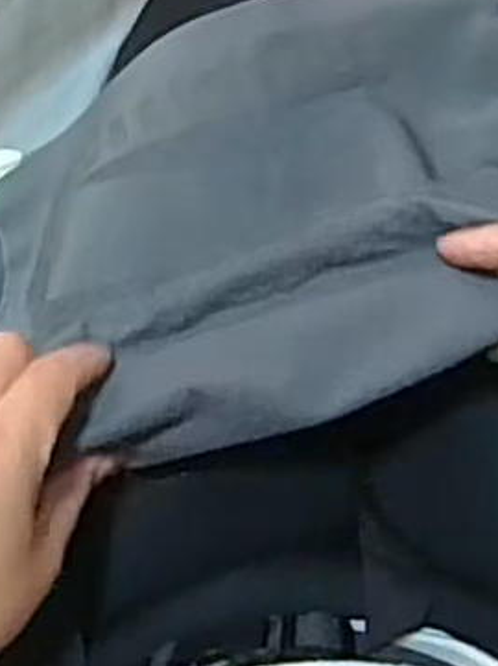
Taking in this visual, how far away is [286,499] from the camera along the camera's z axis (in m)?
0.566

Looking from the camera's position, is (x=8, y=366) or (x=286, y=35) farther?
(x=286, y=35)

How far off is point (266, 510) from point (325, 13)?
0.241 m

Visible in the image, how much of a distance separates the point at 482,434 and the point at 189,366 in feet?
0.498

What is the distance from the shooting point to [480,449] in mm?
537

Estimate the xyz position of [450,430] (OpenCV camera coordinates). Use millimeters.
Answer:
(94, 45, 544)

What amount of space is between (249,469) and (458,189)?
168mm

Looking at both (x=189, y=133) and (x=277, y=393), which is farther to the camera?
(x=189, y=133)

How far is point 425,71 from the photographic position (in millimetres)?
540

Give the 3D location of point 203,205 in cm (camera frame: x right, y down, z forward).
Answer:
(-2.0, -5.7, 50.7)

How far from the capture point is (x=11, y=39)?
595mm

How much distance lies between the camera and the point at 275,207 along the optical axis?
0.518 meters

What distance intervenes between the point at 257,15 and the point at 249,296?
0.141 m

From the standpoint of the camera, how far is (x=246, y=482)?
564 mm

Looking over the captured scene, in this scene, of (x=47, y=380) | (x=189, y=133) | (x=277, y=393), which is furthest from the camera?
(x=189, y=133)

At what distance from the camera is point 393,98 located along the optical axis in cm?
54.0

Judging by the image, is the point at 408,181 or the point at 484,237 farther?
the point at 408,181

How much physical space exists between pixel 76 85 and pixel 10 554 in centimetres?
29.2

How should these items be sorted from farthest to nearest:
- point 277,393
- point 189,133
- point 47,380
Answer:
point 189,133 → point 277,393 → point 47,380

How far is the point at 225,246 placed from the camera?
1.647 feet

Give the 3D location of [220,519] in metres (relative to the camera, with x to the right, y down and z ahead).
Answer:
(-0.014, 0.089, 0.561)

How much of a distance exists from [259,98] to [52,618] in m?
0.247

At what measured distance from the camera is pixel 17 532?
15.66 inches
